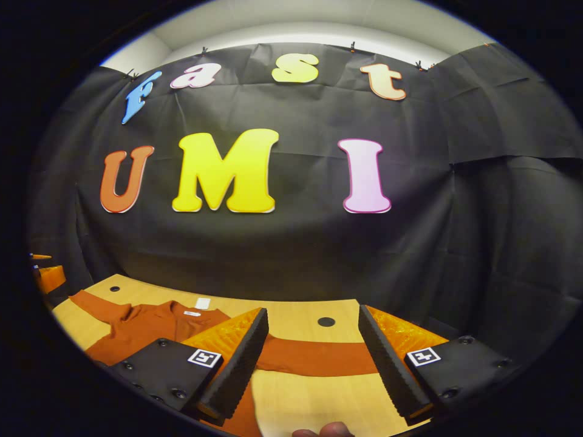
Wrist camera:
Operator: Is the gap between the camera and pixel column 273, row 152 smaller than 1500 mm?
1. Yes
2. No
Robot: 1. Yes
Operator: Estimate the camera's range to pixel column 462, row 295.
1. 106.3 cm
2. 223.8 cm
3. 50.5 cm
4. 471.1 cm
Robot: 3. 50.5 cm
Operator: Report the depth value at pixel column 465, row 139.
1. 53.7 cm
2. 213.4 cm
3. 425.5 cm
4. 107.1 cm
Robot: 1. 53.7 cm
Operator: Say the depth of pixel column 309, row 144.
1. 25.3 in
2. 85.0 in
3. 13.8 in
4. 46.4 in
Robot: 1. 25.3 in
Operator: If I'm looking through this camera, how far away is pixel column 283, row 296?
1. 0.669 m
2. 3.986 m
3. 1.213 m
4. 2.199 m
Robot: 1. 0.669 m
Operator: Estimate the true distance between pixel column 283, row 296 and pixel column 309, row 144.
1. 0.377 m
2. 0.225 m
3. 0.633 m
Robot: 3. 0.633 m
